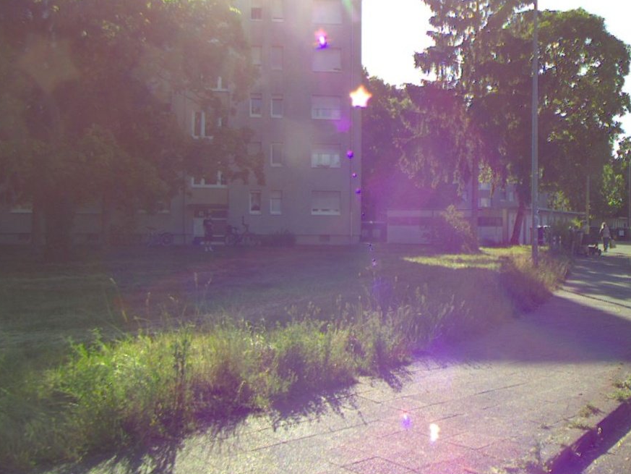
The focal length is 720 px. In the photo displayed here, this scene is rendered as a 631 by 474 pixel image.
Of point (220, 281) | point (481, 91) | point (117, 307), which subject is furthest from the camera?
point (481, 91)

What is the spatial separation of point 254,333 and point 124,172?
38.9ft

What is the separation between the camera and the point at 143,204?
35.5 meters

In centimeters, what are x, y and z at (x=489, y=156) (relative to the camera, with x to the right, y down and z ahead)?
(798, -352, 3226)

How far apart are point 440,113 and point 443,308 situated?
25.5 m

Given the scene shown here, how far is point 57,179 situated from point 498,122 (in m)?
21.4

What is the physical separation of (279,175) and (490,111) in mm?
13278

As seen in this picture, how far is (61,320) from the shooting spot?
934 centimetres

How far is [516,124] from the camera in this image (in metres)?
32.5

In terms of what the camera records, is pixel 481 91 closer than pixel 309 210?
Yes

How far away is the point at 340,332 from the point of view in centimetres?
810

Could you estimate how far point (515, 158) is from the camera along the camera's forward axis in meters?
33.1

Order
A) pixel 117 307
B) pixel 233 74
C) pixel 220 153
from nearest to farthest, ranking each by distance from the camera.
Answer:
pixel 117 307
pixel 220 153
pixel 233 74

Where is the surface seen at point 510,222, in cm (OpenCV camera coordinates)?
(1341, -95, 4845)

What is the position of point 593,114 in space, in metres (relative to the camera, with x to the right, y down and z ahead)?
(15.10, -6.39, 37.96)

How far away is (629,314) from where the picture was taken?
11535 mm

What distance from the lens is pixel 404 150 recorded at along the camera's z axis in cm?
3454

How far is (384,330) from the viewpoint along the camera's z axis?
814 cm

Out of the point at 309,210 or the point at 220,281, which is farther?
the point at 309,210

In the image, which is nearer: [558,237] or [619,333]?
[619,333]

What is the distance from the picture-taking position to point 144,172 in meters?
18.5

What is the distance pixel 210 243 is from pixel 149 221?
3538 millimetres

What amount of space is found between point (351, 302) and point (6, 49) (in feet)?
45.9
